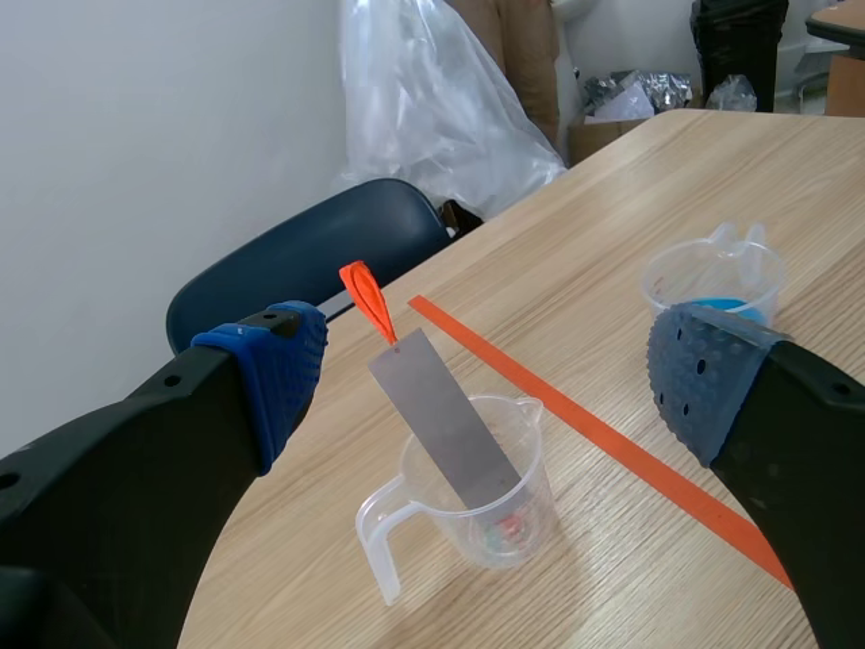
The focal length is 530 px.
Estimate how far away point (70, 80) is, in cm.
91.7
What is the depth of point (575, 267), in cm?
58.7
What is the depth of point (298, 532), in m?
0.432
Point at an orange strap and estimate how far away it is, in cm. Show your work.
Location: (358, 280)
Endpoints: (350, 265), (393, 344)
Size in pixels = √((393 - 350)² + (344 - 265)²) = 90 px
True size ≈ 5.8 cm
Depth = focal length · true size / size in pixels = 530 · 5.8 / 90 = 34.2 cm
